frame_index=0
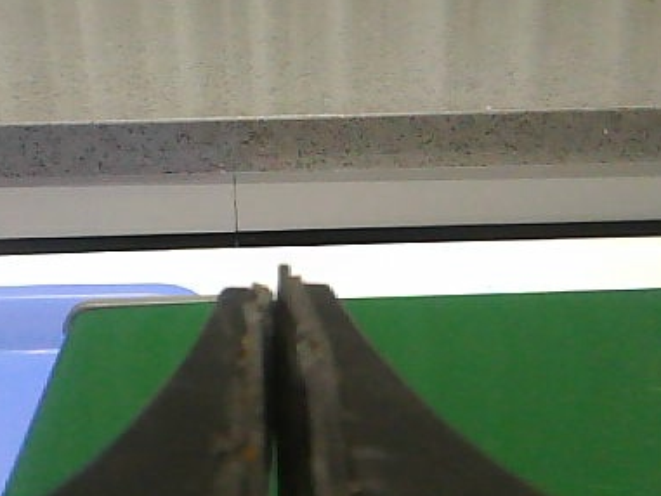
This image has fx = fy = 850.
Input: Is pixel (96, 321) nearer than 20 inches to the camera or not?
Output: yes
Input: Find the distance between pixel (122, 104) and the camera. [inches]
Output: 22.7
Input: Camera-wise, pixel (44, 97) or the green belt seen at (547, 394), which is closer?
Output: green belt seen at (547, 394)
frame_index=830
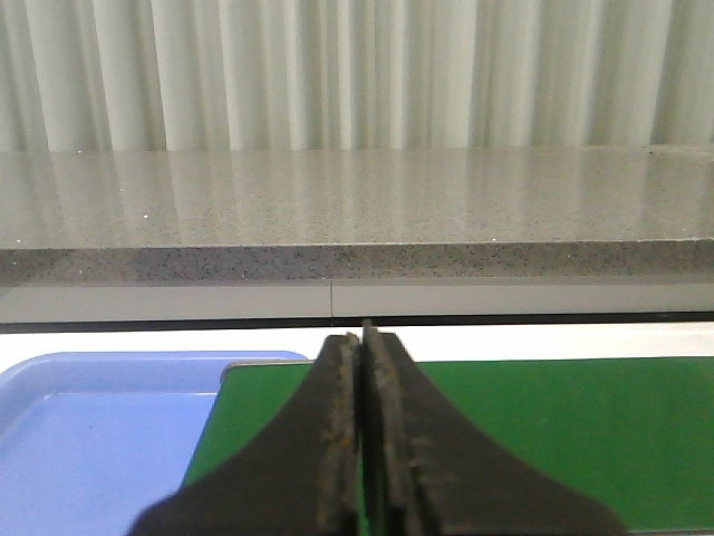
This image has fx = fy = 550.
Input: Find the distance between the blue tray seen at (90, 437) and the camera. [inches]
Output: 16.8
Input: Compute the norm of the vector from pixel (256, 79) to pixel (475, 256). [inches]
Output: 26.1
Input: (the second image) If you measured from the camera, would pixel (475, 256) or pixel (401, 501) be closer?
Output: pixel (401, 501)
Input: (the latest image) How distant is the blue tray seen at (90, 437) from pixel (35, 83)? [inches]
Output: 33.8
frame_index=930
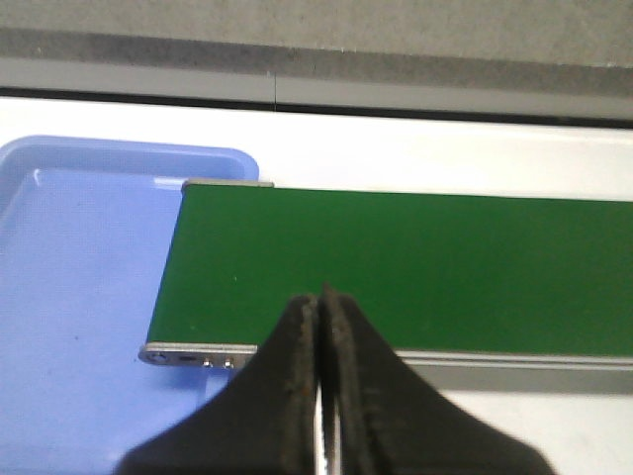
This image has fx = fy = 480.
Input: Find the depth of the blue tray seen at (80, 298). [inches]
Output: 16.4
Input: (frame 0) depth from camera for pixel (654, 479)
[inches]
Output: 11.9
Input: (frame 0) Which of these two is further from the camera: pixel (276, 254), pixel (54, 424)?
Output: pixel (276, 254)
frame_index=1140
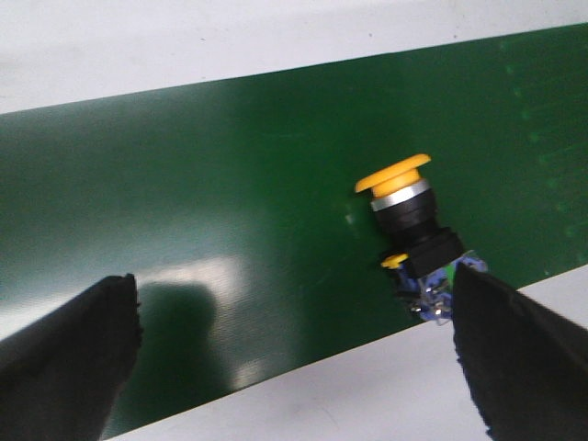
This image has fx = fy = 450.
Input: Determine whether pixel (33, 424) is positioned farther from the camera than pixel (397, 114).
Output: no
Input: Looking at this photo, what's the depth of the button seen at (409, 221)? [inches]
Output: 8.7
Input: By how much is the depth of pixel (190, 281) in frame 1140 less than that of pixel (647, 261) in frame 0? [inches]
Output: 13.8
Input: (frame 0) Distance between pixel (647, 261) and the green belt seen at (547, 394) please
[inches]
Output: 10.2
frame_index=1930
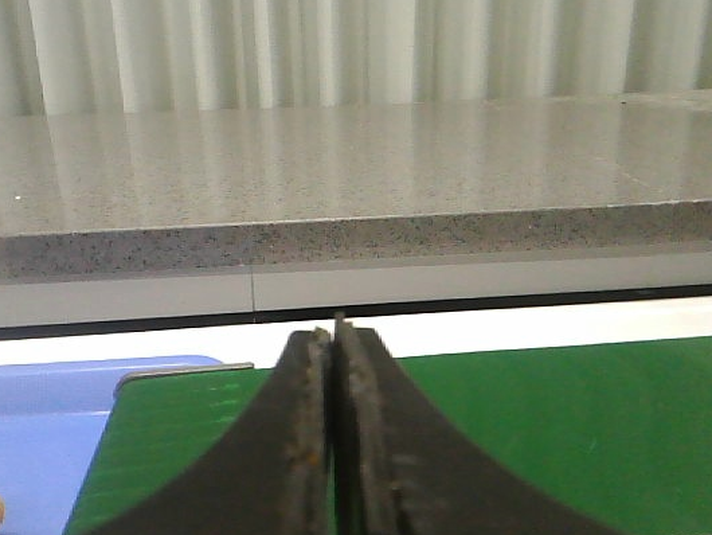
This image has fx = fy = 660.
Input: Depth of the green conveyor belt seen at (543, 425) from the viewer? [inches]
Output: 13.6
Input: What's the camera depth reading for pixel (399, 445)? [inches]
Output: 3.2
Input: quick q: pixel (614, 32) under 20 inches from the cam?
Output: no
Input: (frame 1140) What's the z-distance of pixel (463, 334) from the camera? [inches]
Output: 3.9
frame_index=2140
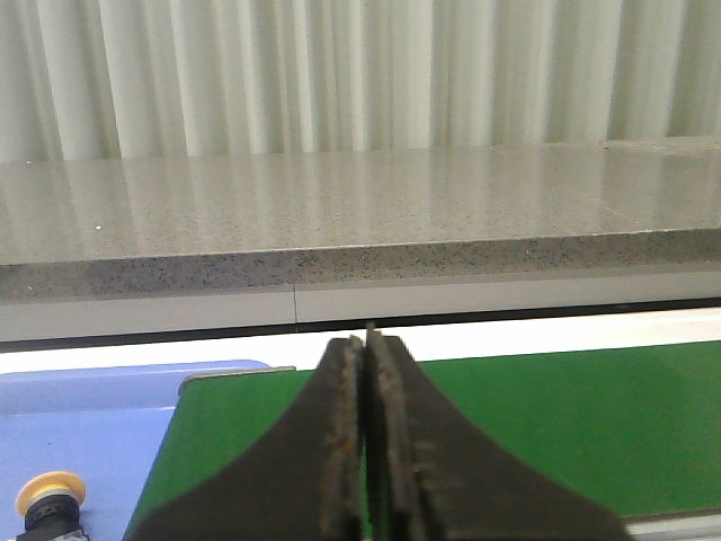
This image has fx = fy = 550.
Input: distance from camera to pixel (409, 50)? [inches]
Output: 40.1
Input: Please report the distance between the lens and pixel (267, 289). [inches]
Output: 22.6
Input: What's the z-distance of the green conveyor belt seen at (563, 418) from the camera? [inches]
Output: 13.1
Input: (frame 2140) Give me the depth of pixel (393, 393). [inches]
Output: 3.6
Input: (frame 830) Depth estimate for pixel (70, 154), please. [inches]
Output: 42.5
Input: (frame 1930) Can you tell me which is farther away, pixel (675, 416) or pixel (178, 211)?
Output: pixel (178, 211)
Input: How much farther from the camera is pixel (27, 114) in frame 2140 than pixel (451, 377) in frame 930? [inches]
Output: 26.4
